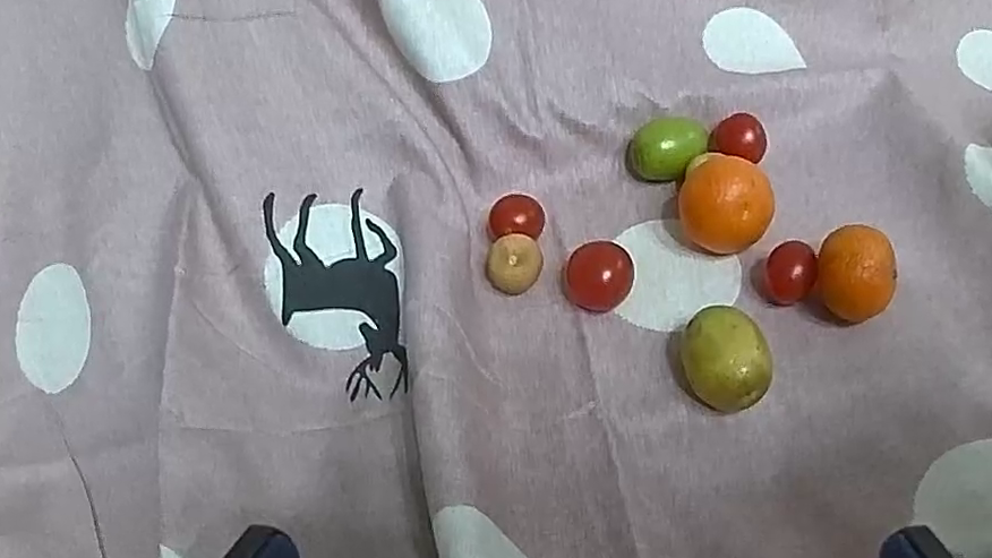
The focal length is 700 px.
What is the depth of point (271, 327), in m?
0.29
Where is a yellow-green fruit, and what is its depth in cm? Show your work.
Position in the image: (724, 358)
Endpoints: (705, 307), (742, 410)
Size in the image = √((742 - 705)² + (410 - 307)²) = 109 px
True size ≈ 4.2 cm
Distance from the camera = focal length × true size / size in the image = 700 × 4.2 / 109 = 27.0 cm
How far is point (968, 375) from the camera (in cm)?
27.1
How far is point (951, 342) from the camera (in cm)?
28.2
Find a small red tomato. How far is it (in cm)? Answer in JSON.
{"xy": [514, 216], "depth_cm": 32.8}
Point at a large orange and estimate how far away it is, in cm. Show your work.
Position in the image: (727, 205)
Endpoints: (725, 154), (725, 256)
Size in the image = 256 - 154 = 102 px
True size ≈ 4.8 cm
Distance from the camera = focal length × true size / size in the image = 700 × 4.8 / 102 = 32.9 cm
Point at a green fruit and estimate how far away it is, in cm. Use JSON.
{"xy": [667, 148], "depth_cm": 34.8}
